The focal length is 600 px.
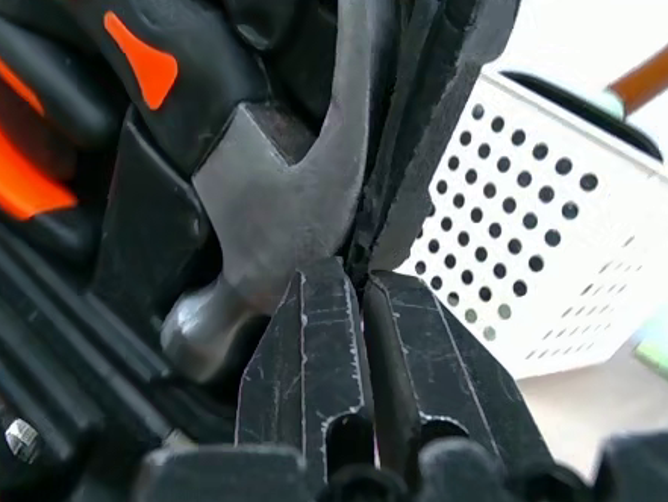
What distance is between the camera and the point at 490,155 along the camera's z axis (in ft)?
0.97

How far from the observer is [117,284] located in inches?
6.47

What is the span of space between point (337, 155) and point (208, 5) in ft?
0.17

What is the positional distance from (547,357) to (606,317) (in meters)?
0.05

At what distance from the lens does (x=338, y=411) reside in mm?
63

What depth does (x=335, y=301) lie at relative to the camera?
0.277ft

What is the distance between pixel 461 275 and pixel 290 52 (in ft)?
0.68

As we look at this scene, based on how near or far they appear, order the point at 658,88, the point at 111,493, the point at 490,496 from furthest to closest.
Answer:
the point at 658,88, the point at 111,493, the point at 490,496

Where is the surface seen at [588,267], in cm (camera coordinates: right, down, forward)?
(12.2, 0.8, 29.2)

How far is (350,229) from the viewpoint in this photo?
0.340 feet

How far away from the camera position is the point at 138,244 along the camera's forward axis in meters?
0.15

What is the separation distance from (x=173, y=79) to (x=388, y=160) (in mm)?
56

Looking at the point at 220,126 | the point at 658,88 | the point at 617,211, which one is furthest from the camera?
the point at 658,88

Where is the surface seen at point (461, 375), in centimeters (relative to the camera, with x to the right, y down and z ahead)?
(1.5, 1.5, 7.0)

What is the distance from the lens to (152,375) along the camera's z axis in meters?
0.16

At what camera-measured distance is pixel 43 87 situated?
0.15 metres

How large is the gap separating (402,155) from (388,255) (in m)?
0.02

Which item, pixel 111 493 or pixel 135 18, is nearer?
pixel 135 18

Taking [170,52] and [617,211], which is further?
[617,211]

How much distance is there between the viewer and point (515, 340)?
0.30 m

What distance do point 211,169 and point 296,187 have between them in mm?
30

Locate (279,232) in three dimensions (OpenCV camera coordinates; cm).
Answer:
(-1.0, -0.3, 11.4)

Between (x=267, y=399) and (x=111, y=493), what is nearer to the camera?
(x=267, y=399)
